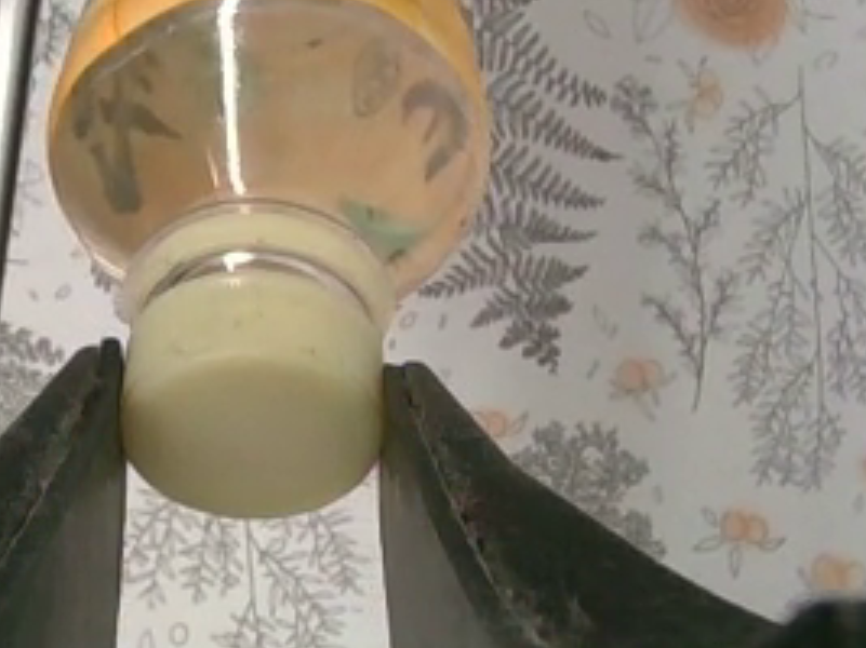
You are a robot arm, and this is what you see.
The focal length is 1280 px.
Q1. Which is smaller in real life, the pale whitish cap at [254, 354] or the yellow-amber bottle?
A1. the pale whitish cap

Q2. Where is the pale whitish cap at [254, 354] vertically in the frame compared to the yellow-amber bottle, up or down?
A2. down

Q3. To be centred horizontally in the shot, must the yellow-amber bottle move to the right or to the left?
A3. right

